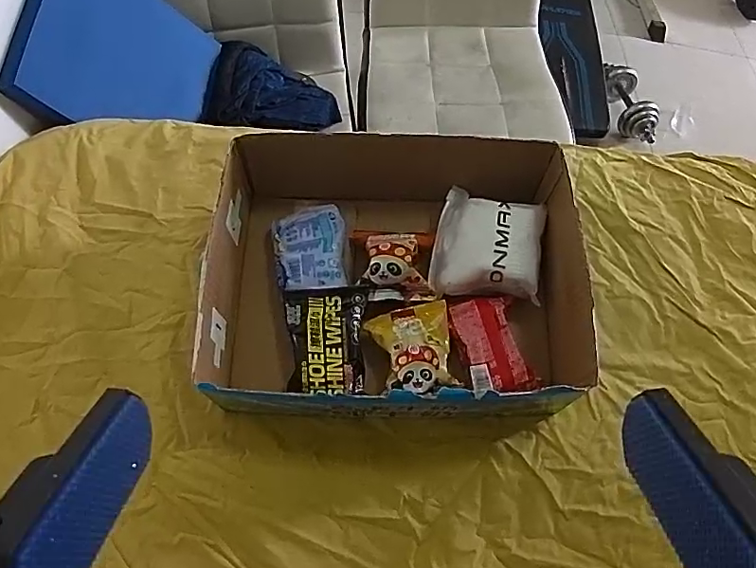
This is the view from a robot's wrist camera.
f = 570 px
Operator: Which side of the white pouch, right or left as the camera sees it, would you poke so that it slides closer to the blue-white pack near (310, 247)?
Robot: right
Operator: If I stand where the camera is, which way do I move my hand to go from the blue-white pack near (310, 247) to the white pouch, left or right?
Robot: right
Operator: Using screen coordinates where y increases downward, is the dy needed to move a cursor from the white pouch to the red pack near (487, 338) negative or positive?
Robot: positive
